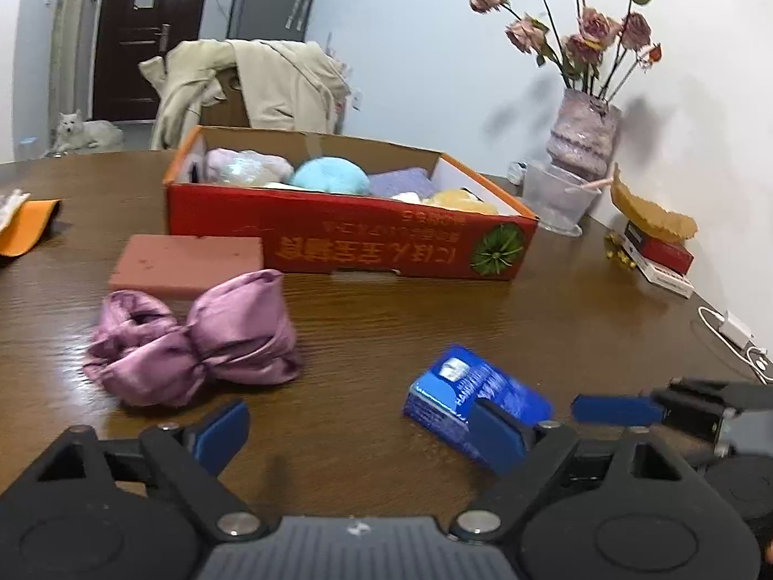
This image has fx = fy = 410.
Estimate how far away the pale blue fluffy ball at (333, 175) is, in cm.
47.2
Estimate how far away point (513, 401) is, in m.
0.211
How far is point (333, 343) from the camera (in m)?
0.266
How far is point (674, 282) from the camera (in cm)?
50.4
